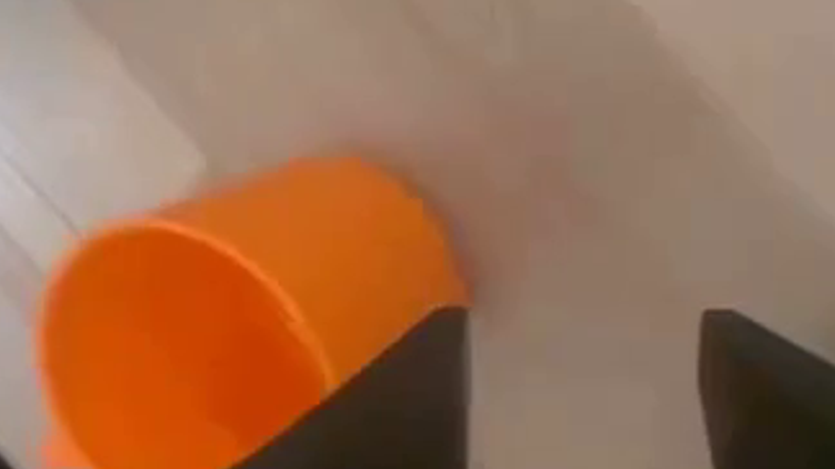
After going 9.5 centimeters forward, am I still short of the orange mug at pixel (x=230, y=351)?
Yes
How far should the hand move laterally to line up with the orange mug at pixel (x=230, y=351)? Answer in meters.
left: 0.105
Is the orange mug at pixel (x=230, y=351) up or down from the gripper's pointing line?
down
